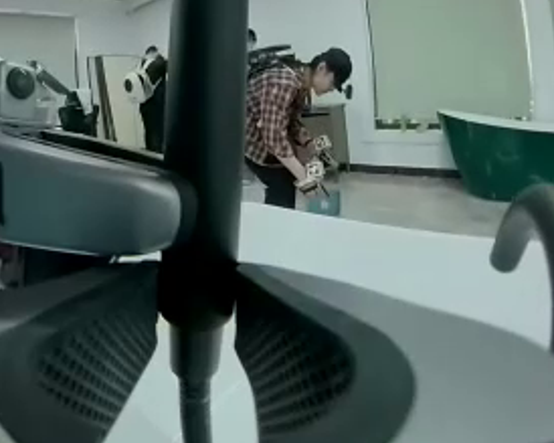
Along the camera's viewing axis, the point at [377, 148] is 3.60 m out.
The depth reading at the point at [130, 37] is 4.37 m.
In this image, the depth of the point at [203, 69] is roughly 0.09 m.
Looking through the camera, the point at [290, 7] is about 3.25 m away.
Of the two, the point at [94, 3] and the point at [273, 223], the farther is the point at [94, 3].
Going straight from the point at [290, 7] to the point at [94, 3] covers 3.52 m.
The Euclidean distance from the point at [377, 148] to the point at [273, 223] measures 2.95 m.
